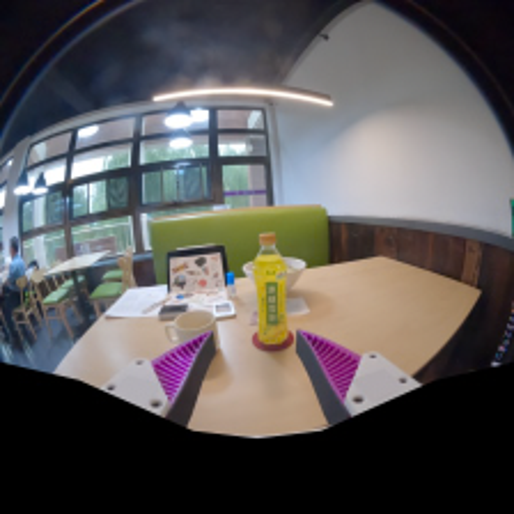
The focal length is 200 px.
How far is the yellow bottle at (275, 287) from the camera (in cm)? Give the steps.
Physical size ≈ 5.3 cm
Edges: (258, 288), (286, 287)
Size in the image = √((286 - 258)² + (288 - 287)²) = 28 px
Distance from the camera = focal length × physical size / size in the image = 200 × 5.3 / 28 = 37.9 cm
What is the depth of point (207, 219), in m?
1.366
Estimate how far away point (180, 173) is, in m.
2.811
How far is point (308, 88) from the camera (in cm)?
157.6
